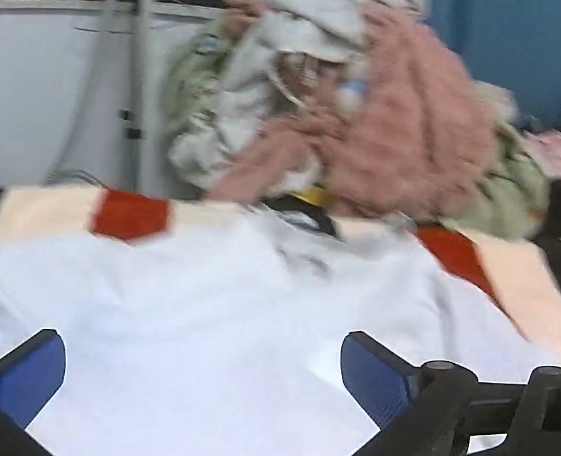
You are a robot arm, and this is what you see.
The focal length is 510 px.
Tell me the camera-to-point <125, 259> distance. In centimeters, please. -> 45.1 cm
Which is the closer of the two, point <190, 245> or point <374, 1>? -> point <190, 245>
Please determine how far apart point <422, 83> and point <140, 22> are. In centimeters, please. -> 70.0 cm
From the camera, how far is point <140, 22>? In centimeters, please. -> 116.1 cm
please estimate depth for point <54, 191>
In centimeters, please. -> 55.0 cm
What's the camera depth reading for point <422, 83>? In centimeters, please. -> 113.0 cm
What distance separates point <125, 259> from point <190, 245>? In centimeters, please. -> 8.8 cm
